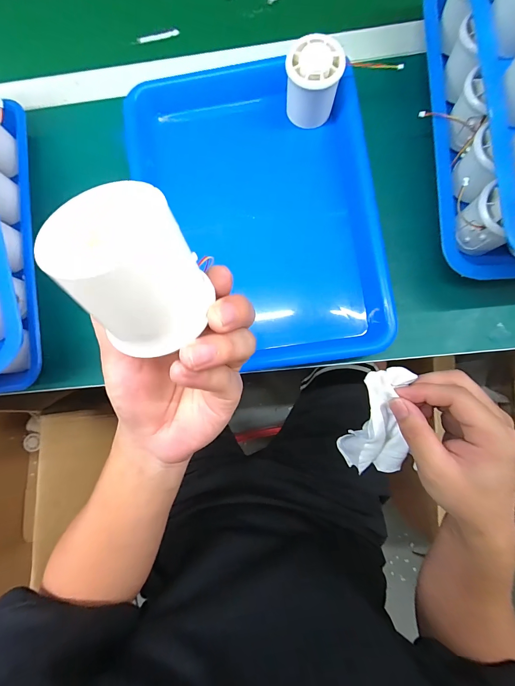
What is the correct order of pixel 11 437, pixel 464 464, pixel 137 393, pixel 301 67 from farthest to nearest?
pixel 11 437
pixel 301 67
pixel 464 464
pixel 137 393

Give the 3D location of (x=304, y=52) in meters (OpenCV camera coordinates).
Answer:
(0.046, -0.283, 0.295)

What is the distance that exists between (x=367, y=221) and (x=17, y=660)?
1.482ft

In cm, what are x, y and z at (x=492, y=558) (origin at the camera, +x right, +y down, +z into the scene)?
(18.9, 17.3, 24.4)

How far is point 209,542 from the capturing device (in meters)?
0.392

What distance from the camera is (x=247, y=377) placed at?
42.03 inches

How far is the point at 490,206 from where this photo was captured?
27.1cm

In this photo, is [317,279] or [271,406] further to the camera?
[271,406]

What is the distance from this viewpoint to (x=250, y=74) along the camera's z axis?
0.339 meters

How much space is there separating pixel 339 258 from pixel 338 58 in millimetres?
189

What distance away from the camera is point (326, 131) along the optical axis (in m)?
0.335

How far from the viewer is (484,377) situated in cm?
84.4

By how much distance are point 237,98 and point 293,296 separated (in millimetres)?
237

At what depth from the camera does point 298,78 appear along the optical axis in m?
0.299

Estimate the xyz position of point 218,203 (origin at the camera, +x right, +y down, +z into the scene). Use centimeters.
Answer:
(-5.1, -18.3, 39.7)

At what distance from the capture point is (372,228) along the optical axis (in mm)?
311

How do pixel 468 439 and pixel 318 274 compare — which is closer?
pixel 468 439

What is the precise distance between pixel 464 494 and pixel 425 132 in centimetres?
35.4

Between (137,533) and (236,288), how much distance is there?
0.309 m

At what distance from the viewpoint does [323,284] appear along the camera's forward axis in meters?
0.371

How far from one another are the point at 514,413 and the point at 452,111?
804mm

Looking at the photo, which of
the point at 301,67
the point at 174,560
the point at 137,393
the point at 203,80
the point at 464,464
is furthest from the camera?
the point at 174,560
